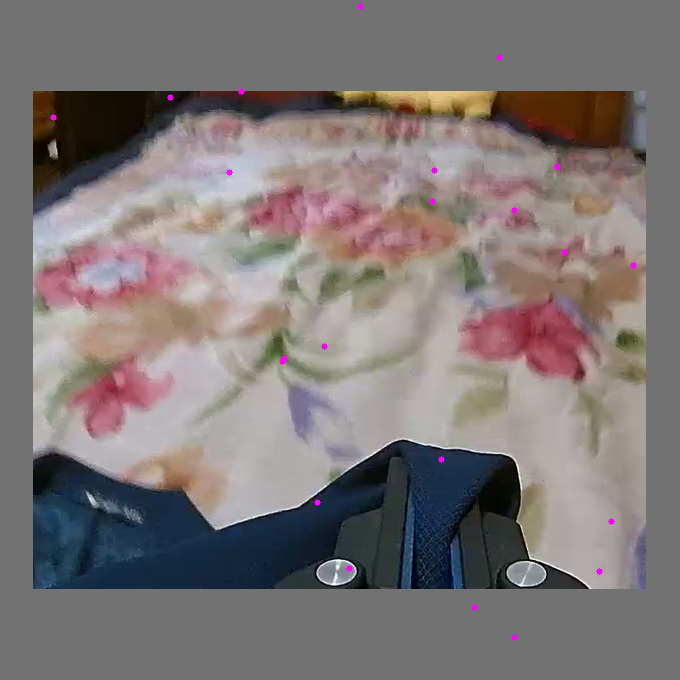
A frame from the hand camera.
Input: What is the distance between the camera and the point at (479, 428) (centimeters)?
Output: 38.1 centimeters.
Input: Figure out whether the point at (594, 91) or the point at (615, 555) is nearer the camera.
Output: The point at (615, 555).
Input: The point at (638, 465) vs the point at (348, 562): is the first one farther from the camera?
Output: Yep.
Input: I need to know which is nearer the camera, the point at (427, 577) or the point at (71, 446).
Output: The point at (427, 577).
